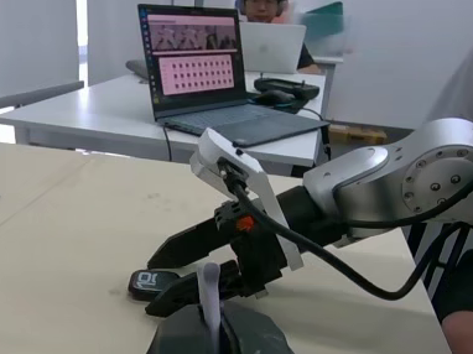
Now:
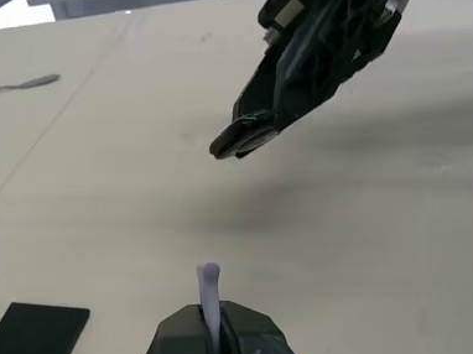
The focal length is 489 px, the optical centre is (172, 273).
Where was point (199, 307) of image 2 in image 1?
on the gripper
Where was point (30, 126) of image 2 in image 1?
out of view
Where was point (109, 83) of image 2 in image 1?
[48, 216]
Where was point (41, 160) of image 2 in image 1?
out of view
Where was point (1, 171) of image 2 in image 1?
out of view
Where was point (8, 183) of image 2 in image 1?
out of view
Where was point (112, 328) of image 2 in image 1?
out of view
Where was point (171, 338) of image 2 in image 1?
on the gripper
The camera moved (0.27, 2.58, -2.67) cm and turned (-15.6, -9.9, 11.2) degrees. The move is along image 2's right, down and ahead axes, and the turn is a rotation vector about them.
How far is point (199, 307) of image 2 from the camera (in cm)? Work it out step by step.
In image 1: it moves with the camera, so can't triangulate
Estimated depth ~ 9.2 cm
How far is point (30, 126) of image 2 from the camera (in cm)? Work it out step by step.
In image 1: out of view, so can't triangulate
Estimated depth ~ 49.3 cm
